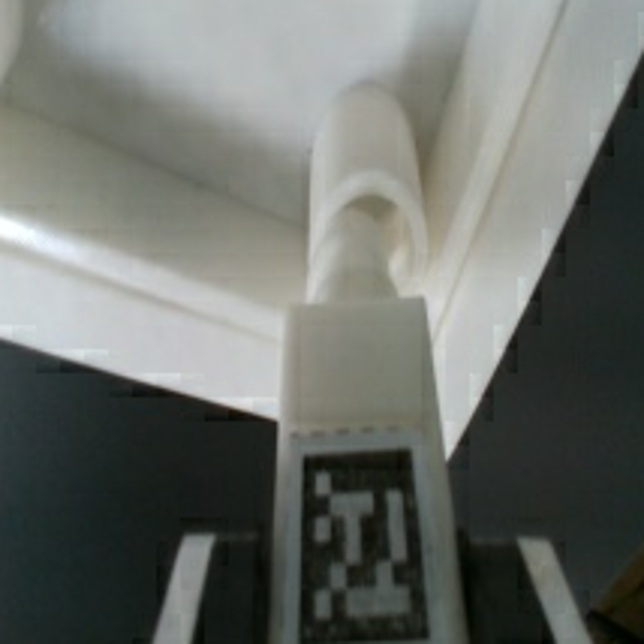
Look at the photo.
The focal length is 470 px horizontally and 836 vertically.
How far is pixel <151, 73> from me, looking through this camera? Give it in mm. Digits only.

132

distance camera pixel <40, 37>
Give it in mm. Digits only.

128

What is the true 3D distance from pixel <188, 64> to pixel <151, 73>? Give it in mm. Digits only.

10

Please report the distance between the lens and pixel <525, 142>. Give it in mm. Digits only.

114

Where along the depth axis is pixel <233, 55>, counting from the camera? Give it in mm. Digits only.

130

